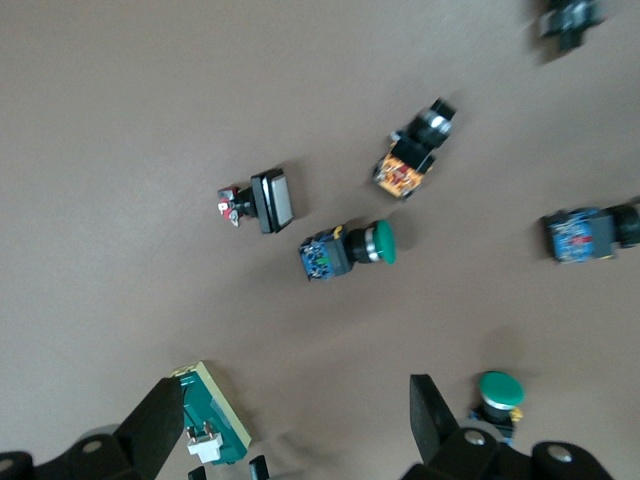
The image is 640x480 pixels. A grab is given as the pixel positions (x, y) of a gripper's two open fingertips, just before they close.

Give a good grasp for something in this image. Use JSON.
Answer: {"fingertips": [[253, 201], [302, 194]]}

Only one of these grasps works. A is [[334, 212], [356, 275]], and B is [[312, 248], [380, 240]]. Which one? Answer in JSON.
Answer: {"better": "A", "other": "too_narrow"}

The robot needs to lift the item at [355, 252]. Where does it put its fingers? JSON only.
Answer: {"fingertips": [[338, 213], [357, 272]]}

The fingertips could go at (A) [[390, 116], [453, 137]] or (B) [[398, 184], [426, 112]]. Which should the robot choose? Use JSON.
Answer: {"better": "A", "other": "too_narrow"}

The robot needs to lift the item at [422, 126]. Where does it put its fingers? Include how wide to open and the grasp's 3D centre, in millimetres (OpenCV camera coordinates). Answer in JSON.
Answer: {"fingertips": [[377, 134], [446, 164]], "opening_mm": 59, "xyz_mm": [71, -73, 307]}

